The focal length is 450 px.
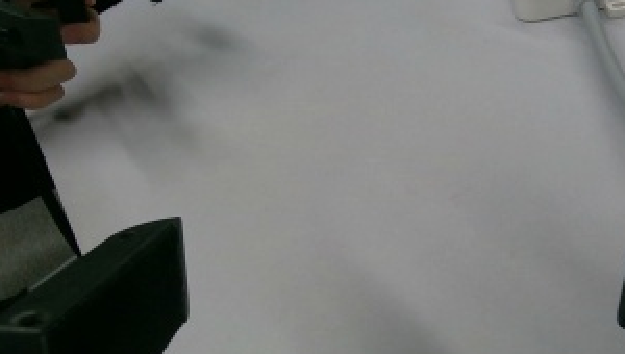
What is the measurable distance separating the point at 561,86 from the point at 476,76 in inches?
1.79

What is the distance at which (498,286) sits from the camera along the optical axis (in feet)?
0.542

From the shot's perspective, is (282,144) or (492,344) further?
(282,144)

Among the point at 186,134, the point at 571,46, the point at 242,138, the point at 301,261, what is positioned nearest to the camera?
the point at 301,261

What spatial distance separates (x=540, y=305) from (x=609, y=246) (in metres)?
0.035

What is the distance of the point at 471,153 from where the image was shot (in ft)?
0.698

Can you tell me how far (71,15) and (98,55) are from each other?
0.133 meters

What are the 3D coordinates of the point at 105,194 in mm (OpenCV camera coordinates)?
(-133, 12, 306)

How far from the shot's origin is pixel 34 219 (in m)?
1.480

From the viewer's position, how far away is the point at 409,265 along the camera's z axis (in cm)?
18.7

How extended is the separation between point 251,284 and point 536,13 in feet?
0.714

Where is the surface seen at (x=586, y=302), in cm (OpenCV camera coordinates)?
(9.7, 4.4, 14.9)

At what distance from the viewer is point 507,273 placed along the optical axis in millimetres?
167

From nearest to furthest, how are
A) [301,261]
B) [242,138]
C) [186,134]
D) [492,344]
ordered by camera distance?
[492,344] < [301,261] < [242,138] < [186,134]

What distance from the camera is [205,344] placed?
0.201 metres

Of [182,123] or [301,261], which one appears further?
[182,123]

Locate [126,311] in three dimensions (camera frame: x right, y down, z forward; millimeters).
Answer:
(-30, 22, 74)

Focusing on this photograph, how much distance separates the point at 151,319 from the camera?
81mm

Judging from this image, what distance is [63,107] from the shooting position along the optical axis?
1.365 feet

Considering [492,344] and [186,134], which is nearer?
[492,344]

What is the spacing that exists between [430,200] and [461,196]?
0.014m

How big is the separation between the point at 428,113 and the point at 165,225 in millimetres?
183

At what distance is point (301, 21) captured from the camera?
0.363m
